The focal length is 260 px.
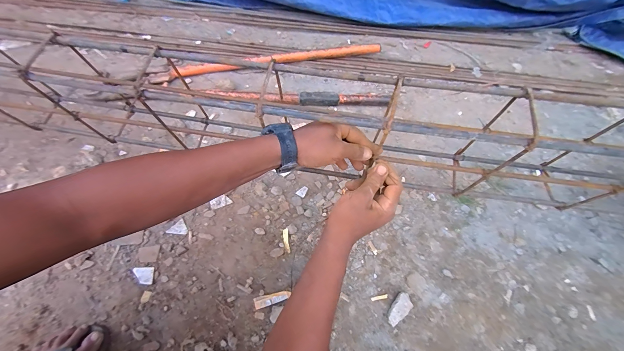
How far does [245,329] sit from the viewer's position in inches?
22.25

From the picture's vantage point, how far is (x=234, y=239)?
650mm

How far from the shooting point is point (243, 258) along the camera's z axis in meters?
0.63

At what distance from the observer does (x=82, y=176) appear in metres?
0.27

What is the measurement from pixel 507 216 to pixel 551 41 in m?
0.81

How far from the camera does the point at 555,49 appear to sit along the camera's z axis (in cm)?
99.1

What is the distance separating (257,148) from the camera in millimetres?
338

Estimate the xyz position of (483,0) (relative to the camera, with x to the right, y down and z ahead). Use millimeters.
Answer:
(643, -658, 993)

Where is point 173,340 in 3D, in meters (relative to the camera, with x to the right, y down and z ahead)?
(-0.290, 0.344, 0.548)

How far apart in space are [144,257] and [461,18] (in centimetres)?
126.6

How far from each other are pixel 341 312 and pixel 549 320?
45.0cm

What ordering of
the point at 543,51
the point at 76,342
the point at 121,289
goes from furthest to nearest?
the point at 543,51 → the point at 121,289 → the point at 76,342

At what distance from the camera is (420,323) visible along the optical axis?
57.3 cm

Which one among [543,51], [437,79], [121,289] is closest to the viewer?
[121,289]

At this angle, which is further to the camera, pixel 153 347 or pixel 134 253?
pixel 134 253

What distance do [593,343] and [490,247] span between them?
0.813 ft

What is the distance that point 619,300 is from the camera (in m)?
0.59

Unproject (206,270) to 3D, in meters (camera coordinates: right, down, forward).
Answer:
(-0.247, 0.222, 0.616)

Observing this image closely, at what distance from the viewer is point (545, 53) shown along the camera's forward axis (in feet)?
3.22

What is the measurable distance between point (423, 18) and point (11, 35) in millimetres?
1495

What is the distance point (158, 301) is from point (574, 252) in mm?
982

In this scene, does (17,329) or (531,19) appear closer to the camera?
(17,329)
